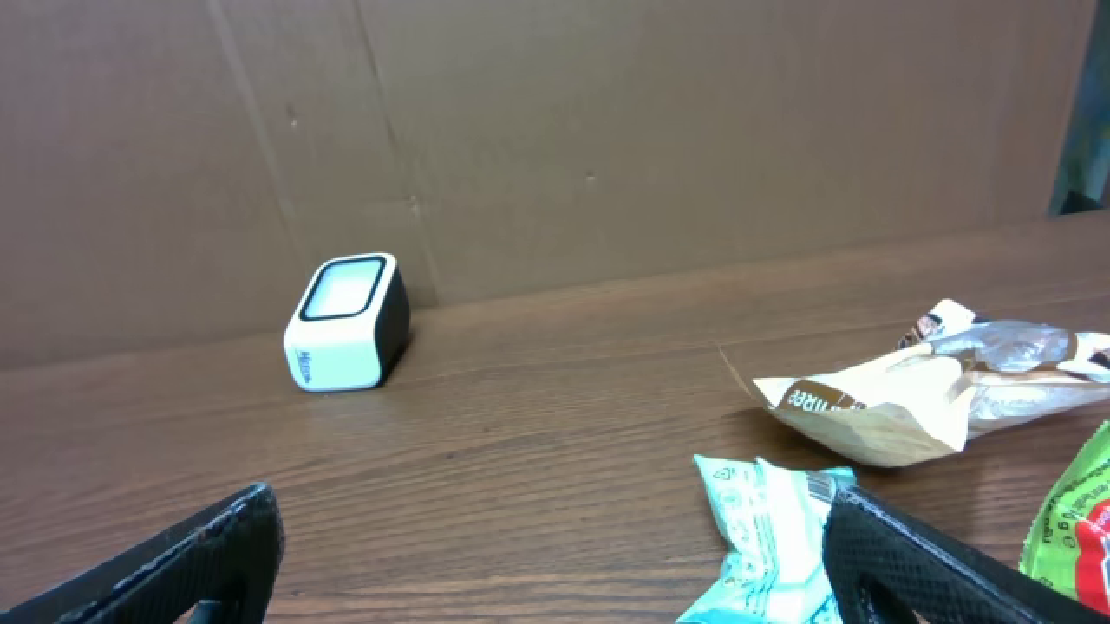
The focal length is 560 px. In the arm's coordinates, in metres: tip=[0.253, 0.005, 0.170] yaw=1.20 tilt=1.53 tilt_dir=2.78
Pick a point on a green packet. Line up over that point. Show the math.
Green packet: at (1065, 553)
Where the gripper would land: below the image
Offset right in the image ≈ 0.169 m
Offset up in the image ≈ 0.075 m
Image right, in the arm's axes = (cos(yaw), sin(yaw)) = (cos(1.20), sin(1.20)) = (0.362, 0.932)
Image up, in the arm's axes = (-sin(yaw), cos(yaw)) = (-0.932, 0.362)
Move = offset right · image right + offset up · image up = 0.169 · (0.362, 0.932) + 0.075 · (-0.932, 0.362) = (-0.009, 0.185) m
New position = tip + move = (0.253, 0.005) + (-0.009, 0.185) = (0.244, 0.190) m
Distance to move = √((-0.009)² + 0.185²) = 0.185 m
Lined up to begin with (within 0.02 m)? 0.185 ≥ 0.02, so no
